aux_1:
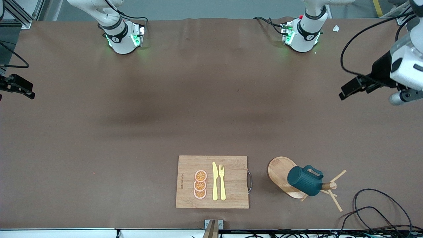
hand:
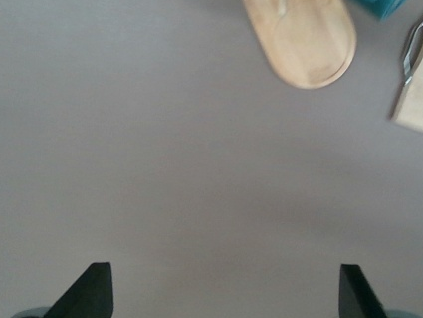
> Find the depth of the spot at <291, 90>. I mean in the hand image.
about 588 mm
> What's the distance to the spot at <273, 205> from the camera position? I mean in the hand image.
about 626 mm
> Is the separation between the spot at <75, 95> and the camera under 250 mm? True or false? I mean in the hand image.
false
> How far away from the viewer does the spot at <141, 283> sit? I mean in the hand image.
about 653 mm
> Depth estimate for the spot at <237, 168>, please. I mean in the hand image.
about 614 mm
